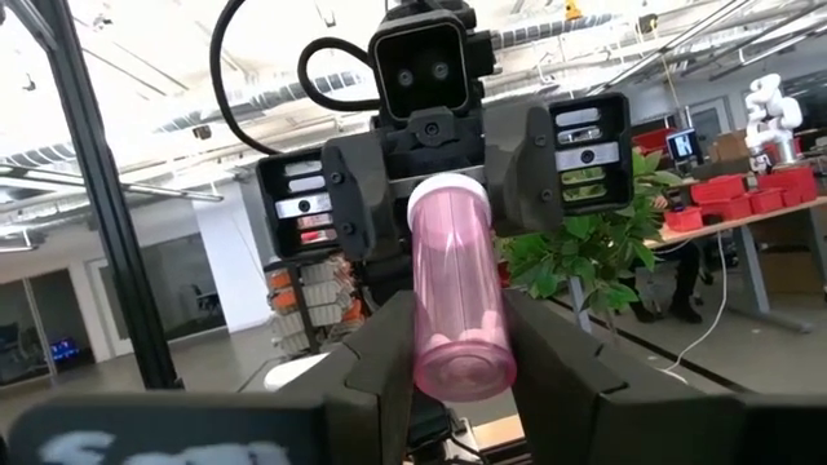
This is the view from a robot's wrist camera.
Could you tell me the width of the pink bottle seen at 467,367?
2.3 cm.
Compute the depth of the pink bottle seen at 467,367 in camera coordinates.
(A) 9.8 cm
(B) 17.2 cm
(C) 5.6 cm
(A)
